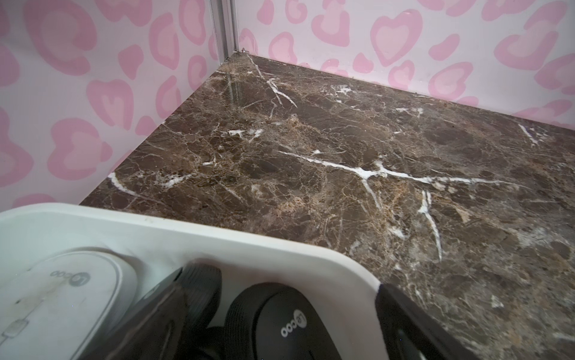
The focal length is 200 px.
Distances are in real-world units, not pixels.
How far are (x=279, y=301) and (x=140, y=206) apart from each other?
0.16m

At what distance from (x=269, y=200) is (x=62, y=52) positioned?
236mm

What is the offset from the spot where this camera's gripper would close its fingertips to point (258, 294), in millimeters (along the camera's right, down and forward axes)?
(-13, 12, 22)

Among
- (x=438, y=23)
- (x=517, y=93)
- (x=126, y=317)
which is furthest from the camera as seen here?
(x=517, y=93)

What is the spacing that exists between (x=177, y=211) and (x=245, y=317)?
0.12m

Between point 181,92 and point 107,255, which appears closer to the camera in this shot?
point 107,255

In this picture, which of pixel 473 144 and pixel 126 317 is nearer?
pixel 126 317

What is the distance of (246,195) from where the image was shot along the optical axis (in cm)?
20.5

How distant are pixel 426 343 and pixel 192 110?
0.30 meters

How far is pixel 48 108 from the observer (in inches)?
7.50

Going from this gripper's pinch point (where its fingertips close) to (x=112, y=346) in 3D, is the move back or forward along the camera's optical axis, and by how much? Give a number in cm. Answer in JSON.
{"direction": "back", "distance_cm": 3.6}

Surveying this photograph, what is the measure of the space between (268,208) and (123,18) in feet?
0.87

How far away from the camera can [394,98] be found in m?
0.32

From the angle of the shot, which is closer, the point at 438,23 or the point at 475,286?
the point at 475,286

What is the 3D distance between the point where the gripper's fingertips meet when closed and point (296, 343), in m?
0.03

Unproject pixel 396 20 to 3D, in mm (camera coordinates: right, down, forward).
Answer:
(179, -230, 311)

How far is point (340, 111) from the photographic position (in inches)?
11.61

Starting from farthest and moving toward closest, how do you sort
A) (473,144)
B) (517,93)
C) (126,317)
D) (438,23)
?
1. (517,93)
2. (438,23)
3. (473,144)
4. (126,317)

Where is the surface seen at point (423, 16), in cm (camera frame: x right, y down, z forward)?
(21.4, -22.7, 30.0)

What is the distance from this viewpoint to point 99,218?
4.65 inches

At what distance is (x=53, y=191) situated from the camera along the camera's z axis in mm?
210

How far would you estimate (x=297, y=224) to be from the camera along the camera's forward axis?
19.0cm

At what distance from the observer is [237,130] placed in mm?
259

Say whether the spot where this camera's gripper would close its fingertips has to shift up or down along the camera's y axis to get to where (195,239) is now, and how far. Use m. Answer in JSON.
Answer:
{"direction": "up", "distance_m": 0.018}

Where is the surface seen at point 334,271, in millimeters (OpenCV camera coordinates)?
(30, 48, 112)

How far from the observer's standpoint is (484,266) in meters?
0.18
